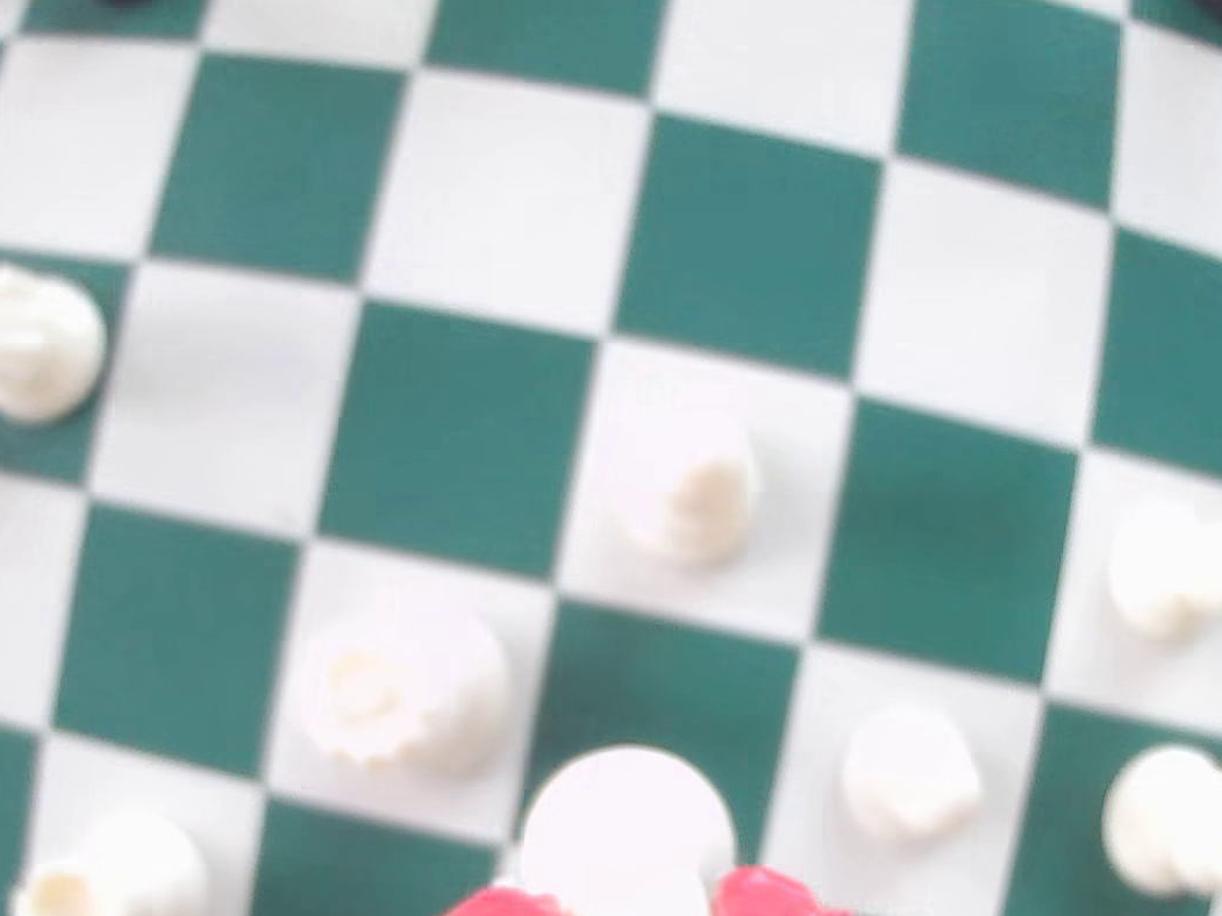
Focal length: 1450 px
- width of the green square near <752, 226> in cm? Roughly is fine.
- 4 cm.
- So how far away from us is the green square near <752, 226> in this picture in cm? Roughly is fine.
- 21 cm.
